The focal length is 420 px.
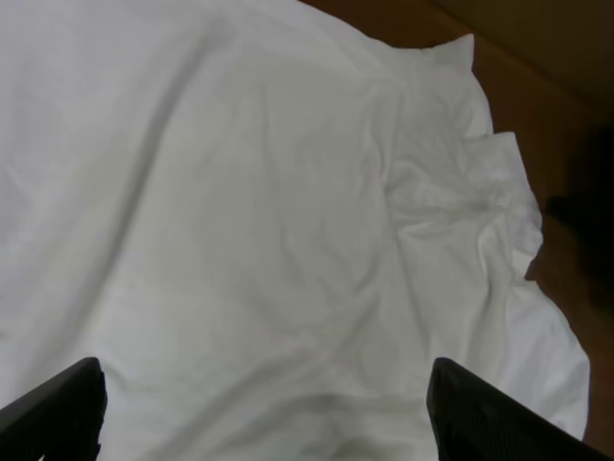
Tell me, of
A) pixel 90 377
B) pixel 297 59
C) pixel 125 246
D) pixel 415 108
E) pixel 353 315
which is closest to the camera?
pixel 90 377

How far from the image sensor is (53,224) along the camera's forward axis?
21.6 centimetres

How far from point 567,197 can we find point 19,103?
1.831 feet

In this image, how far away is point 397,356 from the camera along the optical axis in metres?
0.33

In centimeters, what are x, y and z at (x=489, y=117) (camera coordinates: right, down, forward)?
(19.7, -12.3, 46.8)

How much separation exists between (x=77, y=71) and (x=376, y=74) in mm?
253

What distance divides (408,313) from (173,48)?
267 millimetres

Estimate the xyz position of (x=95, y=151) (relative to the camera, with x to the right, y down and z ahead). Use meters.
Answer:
(-0.126, -0.047, 0.237)

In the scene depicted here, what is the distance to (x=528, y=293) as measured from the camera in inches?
17.12

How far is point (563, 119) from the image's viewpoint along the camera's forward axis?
0.56 meters

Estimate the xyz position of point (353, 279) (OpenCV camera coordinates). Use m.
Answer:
(0.035, 0.037, 0.320)

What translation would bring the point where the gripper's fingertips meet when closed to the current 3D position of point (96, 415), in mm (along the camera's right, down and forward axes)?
(-37, 7, -7)

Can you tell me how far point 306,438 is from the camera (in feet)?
0.89

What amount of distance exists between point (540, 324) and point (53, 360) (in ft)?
1.42

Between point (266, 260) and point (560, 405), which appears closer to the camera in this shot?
point (266, 260)

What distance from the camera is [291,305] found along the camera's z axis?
0.939 ft

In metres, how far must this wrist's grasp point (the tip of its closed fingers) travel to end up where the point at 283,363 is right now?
0.19

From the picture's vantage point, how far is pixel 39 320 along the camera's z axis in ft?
0.67

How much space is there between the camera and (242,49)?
1.020 ft

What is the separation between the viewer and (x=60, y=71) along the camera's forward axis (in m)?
0.24

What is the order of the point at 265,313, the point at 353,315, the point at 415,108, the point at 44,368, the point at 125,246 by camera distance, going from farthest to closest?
the point at 415,108
the point at 353,315
the point at 265,313
the point at 125,246
the point at 44,368

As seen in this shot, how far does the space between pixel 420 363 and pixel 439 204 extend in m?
0.14

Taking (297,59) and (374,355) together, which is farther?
(297,59)

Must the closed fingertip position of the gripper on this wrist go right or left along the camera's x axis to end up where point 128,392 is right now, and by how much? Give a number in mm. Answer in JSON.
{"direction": "left", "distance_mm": 89}

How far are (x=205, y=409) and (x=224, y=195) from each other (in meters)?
0.13

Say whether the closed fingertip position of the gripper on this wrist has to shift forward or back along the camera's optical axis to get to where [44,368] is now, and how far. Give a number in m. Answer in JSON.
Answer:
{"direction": "forward", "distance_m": 0.105}

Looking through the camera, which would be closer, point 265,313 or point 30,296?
point 30,296
